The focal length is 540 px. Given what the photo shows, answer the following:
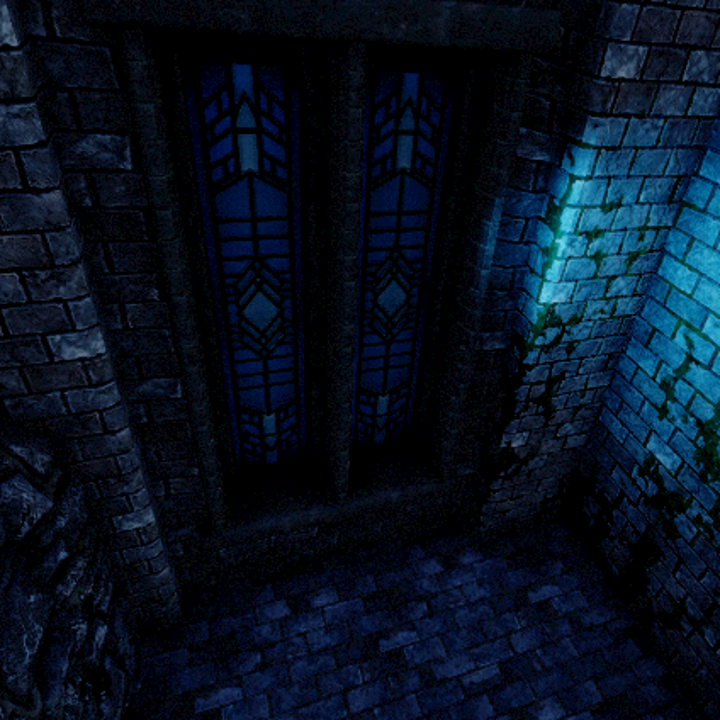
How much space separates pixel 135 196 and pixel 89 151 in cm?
28

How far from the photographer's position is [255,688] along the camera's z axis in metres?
4.41

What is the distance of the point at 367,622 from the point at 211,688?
1.34m

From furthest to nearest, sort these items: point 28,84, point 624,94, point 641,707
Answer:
point 641,707 > point 624,94 > point 28,84

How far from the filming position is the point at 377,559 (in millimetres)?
5363

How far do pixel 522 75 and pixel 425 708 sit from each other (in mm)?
4593

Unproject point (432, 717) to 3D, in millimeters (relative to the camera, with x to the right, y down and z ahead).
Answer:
(592, 2830, 4221)

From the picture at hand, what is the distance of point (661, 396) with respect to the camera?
4.21m

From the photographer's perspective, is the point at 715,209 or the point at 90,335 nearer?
the point at 90,335

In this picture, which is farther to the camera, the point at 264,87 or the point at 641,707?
the point at 641,707

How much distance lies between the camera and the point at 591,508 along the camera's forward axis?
208 inches

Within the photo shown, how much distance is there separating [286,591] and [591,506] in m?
3.10

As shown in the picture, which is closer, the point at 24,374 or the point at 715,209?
the point at 24,374

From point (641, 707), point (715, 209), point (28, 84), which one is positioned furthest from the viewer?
point (641, 707)

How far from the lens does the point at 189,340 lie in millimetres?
3440

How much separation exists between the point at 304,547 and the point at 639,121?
4410 mm

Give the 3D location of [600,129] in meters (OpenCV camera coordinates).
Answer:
(1.46, -1.38, 3.16)

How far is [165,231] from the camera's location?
3022mm

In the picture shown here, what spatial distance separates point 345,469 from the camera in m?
4.54

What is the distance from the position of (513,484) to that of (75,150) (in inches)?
169

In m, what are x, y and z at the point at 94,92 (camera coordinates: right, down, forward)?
(-1.22, -1.24, 2.68)

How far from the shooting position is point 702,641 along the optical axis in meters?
4.10

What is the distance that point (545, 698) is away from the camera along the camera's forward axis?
4.32 m
